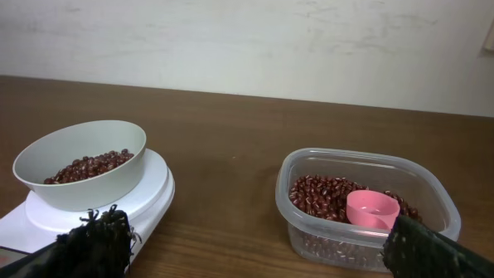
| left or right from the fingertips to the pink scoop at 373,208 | right |
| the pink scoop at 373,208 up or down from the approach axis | down |
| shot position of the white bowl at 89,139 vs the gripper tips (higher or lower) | higher |
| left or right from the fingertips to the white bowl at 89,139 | left |
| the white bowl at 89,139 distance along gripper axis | 22.1 centimeters |
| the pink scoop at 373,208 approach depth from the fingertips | 13.1 centimeters |
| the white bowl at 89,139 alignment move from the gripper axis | left: 21.7 centimeters; down: 7.9 centimeters |
